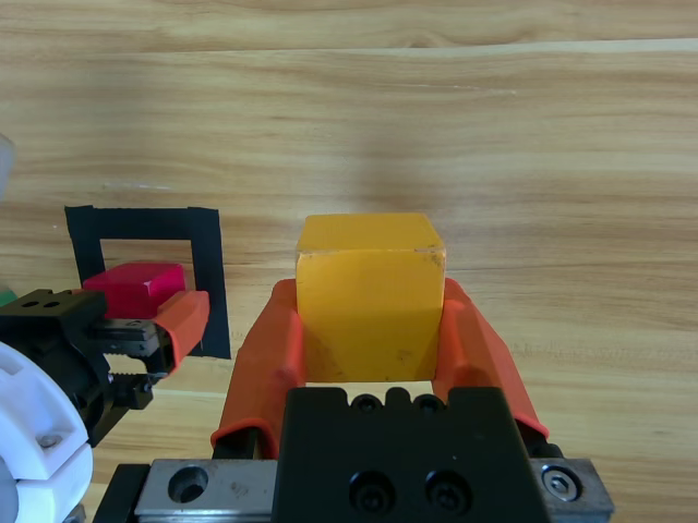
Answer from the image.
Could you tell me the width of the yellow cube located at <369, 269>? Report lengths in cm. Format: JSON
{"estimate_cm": 4.0}
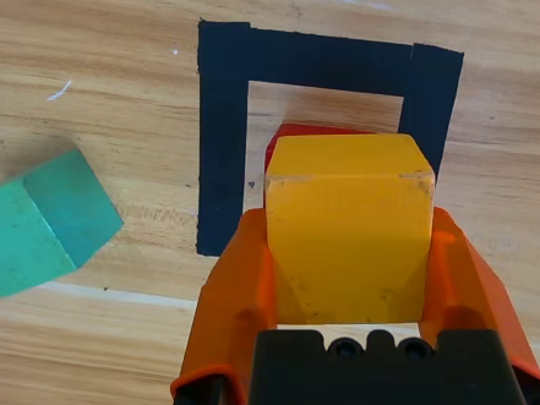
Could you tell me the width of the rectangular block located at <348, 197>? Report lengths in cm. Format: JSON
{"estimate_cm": 4.0}
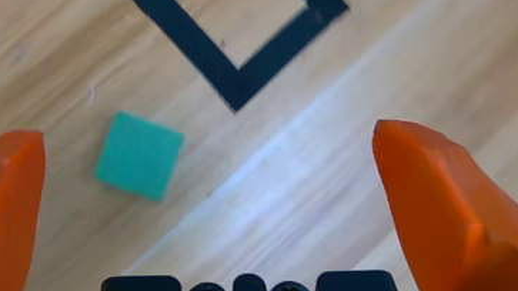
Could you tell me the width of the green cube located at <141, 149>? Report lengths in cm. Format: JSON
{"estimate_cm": 4.0}
